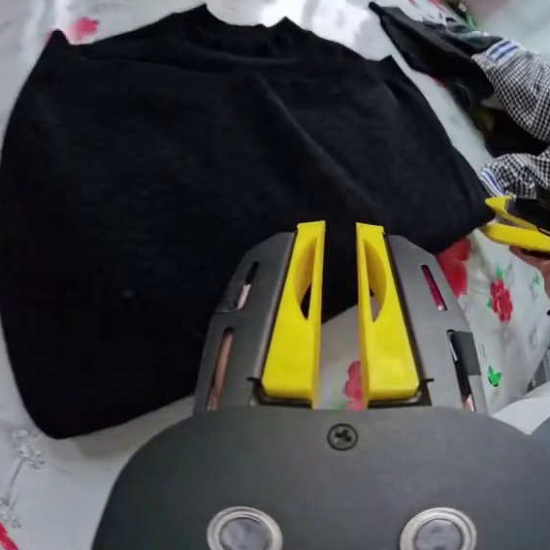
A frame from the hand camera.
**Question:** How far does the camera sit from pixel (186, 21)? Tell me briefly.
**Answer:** 0.23 m or so.

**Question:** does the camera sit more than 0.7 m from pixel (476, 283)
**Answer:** nope

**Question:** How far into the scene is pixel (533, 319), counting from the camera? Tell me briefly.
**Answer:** 0.37 m, roughly.

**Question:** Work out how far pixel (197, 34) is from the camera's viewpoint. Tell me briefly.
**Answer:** Approximately 0.25 m.

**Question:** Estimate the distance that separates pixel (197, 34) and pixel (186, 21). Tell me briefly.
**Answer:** Roughly 0.02 m in a straight line.

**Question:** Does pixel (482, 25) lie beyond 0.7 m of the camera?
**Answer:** yep

